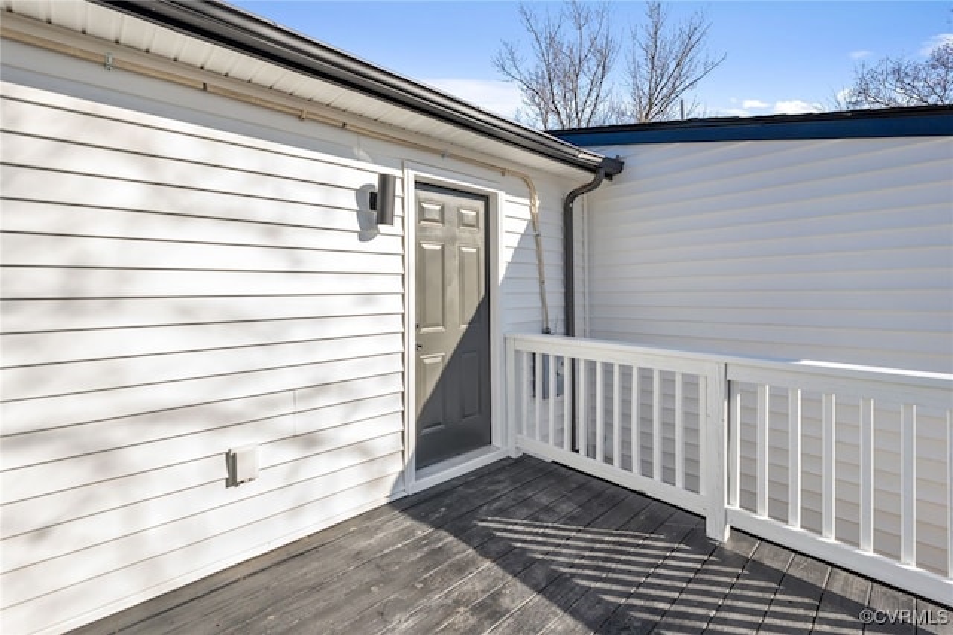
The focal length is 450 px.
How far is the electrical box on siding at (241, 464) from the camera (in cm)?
224.0
